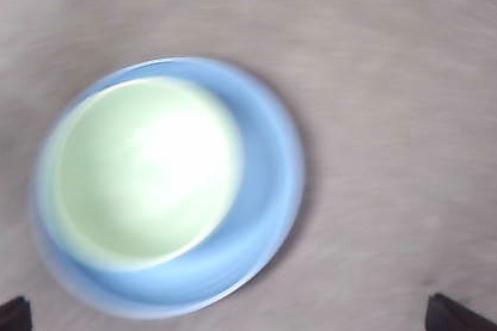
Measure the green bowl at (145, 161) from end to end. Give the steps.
Actual size ≈ 14.0 cm
Endpoints: (50, 172), (240, 172)
Size in the image = 240 - 50 = 190 px
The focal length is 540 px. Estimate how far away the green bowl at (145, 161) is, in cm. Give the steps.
Depth = focal length × actual size / size in the image = 540 × 14.0 / 190 = 39.8 cm
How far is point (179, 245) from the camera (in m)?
0.345
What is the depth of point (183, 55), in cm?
45.3
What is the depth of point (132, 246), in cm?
36.9
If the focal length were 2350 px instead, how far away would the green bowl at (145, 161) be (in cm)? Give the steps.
Depth = focal length × actual size / size in the image = 2350 × 14.0 / 190 = 173.2 cm
